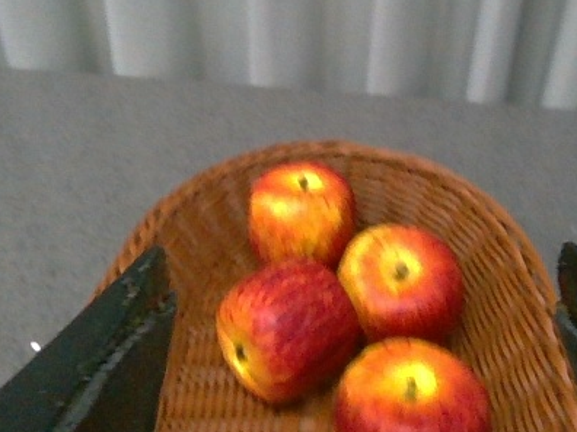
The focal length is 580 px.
If the deeper red apple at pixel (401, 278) were slid sideways to the nearer side edge of the photo, which edge would it reach, left or right? Format: JSON
Answer: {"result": "right"}
Which half, bottom or top, does the deeper red apple occupy after the frame is given a three-quarter turn clockwise? Format: JSON
Answer: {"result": "top"}
